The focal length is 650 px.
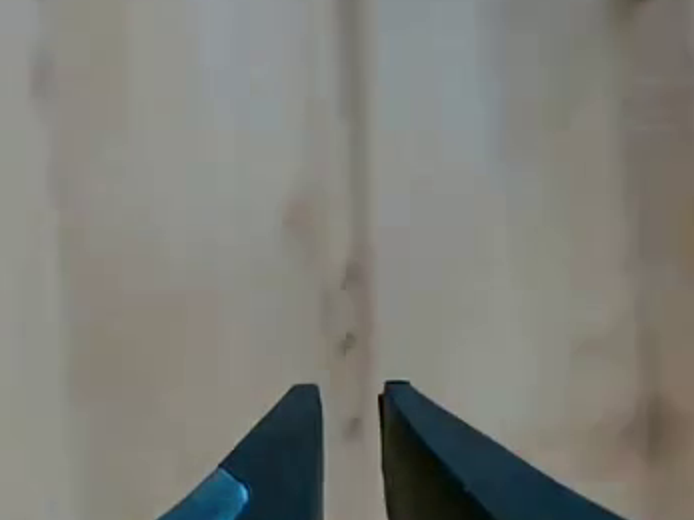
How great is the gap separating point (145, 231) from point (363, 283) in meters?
0.068

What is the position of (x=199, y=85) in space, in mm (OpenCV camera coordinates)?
(-45, -53, 196)

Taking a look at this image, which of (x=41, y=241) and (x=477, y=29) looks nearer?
(x=41, y=241)

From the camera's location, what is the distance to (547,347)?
0.683ft

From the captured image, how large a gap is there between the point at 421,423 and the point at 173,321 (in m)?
0.123

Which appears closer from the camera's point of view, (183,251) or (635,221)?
(183,251)

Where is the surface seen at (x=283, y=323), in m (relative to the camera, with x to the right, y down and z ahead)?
(-0.020, 0.019, 0.197)

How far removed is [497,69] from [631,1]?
49 mm

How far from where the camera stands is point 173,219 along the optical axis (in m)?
0.194

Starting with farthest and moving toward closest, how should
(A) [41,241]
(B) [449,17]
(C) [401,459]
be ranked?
1. (B) [449,17]
2. (A) [41,241]
3. (C) [401,459]

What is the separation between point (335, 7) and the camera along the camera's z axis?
20.3 centimetres

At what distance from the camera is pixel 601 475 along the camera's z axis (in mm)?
209

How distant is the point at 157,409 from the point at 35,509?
4.8 cm

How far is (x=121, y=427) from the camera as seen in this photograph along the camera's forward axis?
0.619 feet

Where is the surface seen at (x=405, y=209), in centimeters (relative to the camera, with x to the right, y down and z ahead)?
(1.7, -1.5, 20.4)

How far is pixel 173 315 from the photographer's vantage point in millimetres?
192

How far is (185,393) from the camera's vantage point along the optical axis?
0.629 ft

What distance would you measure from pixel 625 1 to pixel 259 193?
0.130m

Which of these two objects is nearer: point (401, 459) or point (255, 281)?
point (401, 459)

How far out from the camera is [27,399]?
7.28 inches

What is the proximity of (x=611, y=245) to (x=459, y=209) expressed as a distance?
0.050 m

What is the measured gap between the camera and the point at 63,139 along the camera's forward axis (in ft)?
0.623

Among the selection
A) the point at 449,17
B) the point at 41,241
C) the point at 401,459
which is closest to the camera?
the point at 401,459
